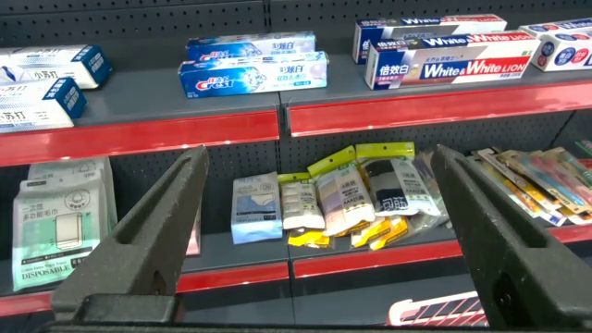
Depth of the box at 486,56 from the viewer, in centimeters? Approx. 41.5cm
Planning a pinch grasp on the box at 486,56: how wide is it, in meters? Approx. 0.063m
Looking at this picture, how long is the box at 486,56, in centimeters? Approx. 24.1cm
